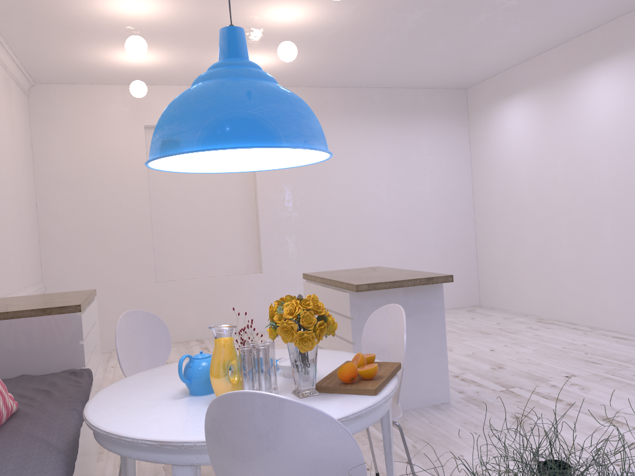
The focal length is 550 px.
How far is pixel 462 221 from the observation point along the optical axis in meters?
7.39

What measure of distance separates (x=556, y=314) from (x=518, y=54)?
288 centimetres

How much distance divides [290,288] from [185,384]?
457cm

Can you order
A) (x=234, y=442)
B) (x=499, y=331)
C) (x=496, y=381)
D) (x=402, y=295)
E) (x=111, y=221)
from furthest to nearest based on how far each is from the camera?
(x=111, y=221), (x=499, y=331), (x=496, y=381), (x=402, y=295), (x=234, y=442)

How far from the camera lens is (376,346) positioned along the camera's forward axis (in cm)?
249

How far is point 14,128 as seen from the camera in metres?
5.08

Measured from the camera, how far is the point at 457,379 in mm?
4080

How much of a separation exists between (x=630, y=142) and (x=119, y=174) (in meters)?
5.16

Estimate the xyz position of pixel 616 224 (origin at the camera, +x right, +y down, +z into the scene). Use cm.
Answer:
(283, -13, 522)

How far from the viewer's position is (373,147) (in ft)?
23.0

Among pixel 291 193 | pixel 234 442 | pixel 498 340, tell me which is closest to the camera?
pixel 234 442

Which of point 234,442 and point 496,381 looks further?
point 496,381

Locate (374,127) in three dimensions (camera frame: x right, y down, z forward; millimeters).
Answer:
(731, -1403, 7012)

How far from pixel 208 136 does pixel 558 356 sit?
4044 millimetres

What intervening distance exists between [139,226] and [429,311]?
3814 mm

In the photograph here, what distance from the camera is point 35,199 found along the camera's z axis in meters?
5.80

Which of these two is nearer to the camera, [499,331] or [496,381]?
[496,381]

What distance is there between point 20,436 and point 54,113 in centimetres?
467

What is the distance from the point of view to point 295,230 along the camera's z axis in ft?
22.0

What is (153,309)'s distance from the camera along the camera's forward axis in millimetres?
6200

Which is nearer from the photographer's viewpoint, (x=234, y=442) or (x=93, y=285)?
(x=234, y=442)

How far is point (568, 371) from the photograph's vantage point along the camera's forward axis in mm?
4094

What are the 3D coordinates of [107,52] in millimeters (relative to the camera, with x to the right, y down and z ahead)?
(-1931, -1703, 5059)
